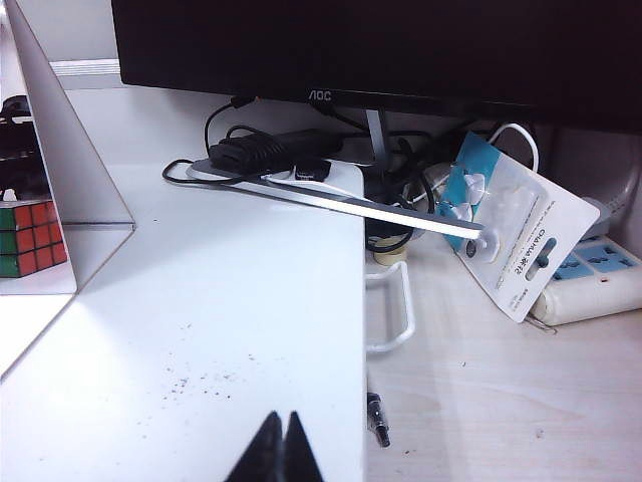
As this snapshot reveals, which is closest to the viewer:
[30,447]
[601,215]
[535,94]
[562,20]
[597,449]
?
[30,447]

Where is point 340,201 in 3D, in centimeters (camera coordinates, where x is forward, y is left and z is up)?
(40.7, -1.2, 3.4)

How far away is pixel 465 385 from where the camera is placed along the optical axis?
0.299m

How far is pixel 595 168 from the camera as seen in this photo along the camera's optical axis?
446mm

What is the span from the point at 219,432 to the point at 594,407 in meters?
0.223

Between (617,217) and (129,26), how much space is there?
1.746ft

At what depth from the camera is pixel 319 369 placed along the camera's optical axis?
0.246 metres

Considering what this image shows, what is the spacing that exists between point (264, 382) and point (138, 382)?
0.068 metres

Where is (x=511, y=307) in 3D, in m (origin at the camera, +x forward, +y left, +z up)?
(0.355, -0.143, -0.053)

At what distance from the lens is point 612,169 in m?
0.415

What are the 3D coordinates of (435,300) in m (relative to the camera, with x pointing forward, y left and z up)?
(0.380, -0.091, -0.051)

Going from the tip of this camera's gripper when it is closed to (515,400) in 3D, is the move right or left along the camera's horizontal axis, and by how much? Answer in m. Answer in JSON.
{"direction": "right", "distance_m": 0.126}

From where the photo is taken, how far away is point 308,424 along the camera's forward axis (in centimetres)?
21.7

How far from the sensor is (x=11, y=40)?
26.6cm

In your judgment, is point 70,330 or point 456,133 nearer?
point 70,330

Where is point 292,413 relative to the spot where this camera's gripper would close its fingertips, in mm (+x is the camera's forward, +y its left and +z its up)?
(125, 8, -46)

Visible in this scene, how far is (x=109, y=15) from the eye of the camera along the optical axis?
1.909ft

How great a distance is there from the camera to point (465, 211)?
428mm

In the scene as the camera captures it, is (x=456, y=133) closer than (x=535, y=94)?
No

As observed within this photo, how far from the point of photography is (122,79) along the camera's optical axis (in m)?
0.550

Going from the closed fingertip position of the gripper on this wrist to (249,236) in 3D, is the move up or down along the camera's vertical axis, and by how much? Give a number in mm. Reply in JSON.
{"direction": "up", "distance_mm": 40}

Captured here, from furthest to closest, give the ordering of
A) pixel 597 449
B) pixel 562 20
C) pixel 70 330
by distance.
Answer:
pixel 562 20, pixel 70 330, pixel 597 449

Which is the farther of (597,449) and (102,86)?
(102,86)

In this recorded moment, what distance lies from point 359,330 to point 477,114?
20.8cm

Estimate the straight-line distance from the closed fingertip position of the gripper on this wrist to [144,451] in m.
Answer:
0.147

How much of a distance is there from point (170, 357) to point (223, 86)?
0.321m

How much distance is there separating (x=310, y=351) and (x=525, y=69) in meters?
0.256
